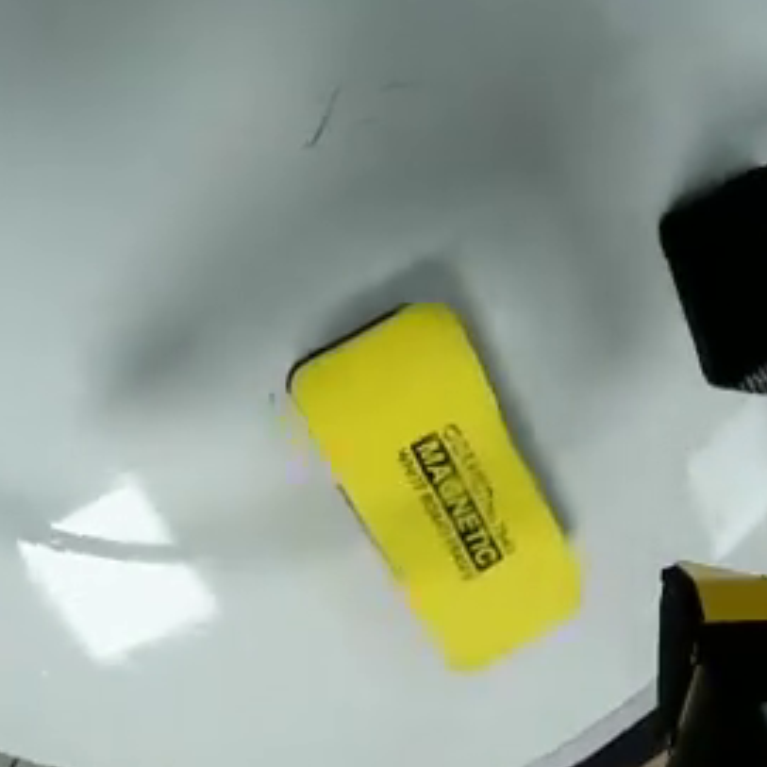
<question>will need to grip the yellow eraser at (400, 403), how wide is it
No need to be exact.</question>
<answer>About 46 mm</answer>
<question>How far does the yellow eraser at (400, 403) lie from the point of view of this shot? No need to be exact.</question>
<answer>About 155 mm</answer>
